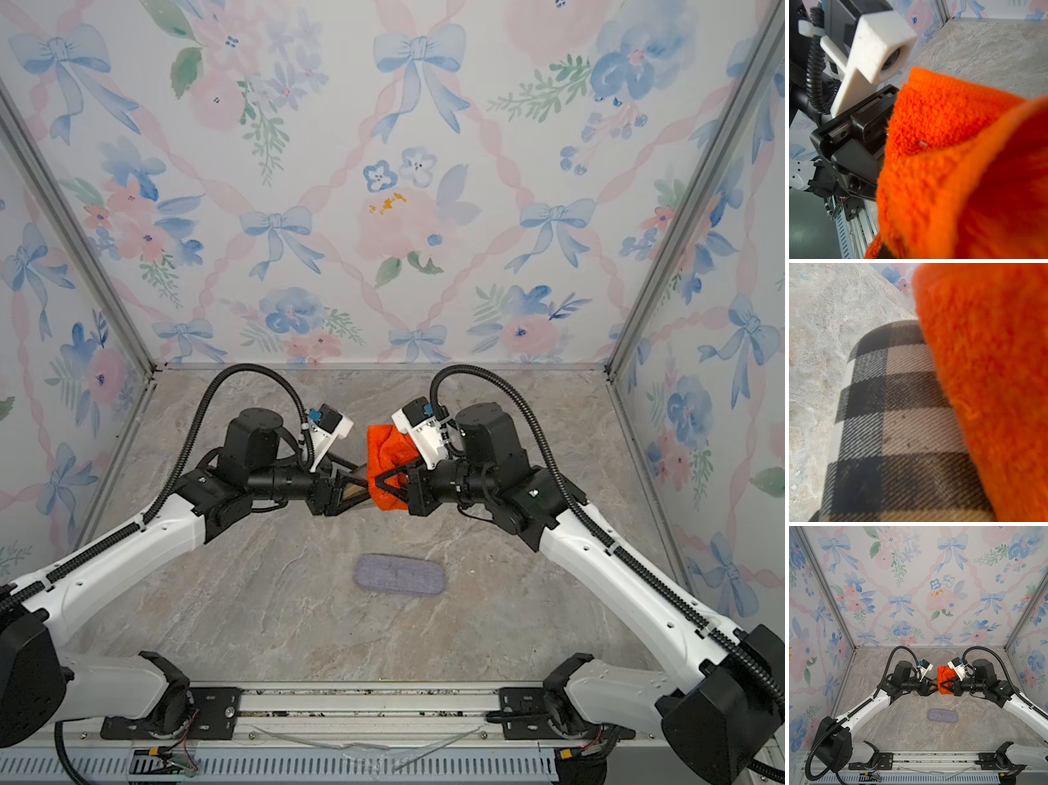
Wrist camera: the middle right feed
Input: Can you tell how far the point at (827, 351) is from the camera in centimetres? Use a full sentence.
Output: The point at (827, 351) has a depth from the camera of 40.4 centimeters.
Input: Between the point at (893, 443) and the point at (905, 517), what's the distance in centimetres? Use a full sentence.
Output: The point at (893, 443) and the point at (905, 517) sit about 2.1 centimeters from each other.
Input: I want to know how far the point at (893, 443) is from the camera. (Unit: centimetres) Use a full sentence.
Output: The camera sees the point at (893, 443) at a depth of 8.1 centimeters.
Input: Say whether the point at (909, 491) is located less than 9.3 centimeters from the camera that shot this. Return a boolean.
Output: true
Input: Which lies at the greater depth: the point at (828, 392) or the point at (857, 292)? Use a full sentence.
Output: When the point at (828, 392) and the point at (857, 292) are compared by camera distance, the farther is the point at (857, 292).
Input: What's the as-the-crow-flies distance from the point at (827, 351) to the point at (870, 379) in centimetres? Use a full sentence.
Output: A string stretched from the point at (827, 351) to the point at (870, 379) would measure 34.3 centimeters.
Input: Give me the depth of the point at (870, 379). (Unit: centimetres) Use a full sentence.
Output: Along the camera's viewing axis, the point at (870, 379) is 9.7 centimeters out.
